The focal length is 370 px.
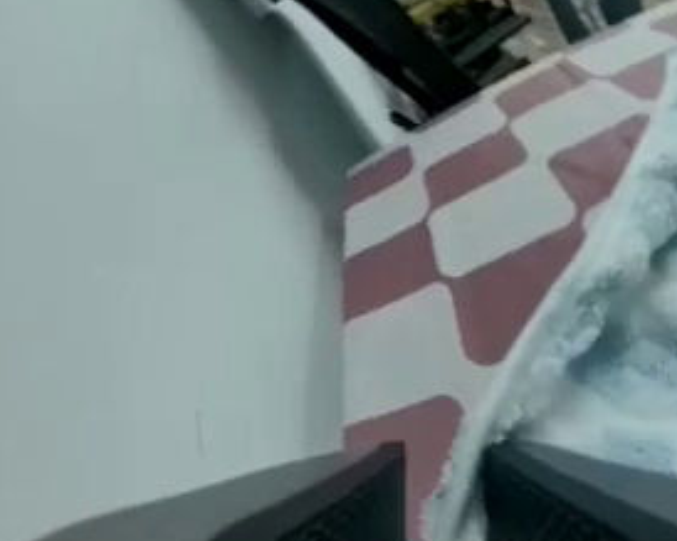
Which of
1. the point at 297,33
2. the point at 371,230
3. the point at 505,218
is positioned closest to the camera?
the point at 505,218

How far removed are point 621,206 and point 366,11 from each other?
35.0cm

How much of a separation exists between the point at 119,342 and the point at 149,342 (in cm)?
1.7

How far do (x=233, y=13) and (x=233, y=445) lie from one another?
21.83 inches

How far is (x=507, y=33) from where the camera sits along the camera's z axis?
0.785 m

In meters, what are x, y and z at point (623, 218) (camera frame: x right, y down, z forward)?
(0.105, -0.020, 0.111)

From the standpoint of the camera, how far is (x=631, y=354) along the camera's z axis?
10.6cm

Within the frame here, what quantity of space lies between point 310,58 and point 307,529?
32.13 inches

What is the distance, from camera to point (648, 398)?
0.099 metres

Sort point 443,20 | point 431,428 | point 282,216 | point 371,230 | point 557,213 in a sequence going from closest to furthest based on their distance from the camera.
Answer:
point 431,428
point 557,213
point 371,230
point 282,216
point 443,20

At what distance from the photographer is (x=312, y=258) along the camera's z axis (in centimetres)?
38.2

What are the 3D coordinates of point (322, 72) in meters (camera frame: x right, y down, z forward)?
(-0.049, -0.413, 0.745)

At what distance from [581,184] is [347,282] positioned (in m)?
0.180

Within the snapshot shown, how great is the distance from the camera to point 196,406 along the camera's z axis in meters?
0.204

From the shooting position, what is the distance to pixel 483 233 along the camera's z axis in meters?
0.223

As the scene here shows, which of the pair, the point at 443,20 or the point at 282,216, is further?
the point at 443,20

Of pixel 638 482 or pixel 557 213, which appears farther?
pixel 557 213

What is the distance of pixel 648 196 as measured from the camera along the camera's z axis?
11.1 centimetres

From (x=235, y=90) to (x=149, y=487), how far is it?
1.282ft

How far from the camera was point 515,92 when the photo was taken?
0.305 m

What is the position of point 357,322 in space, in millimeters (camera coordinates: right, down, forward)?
(12, 35, 250)

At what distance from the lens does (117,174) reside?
231mm
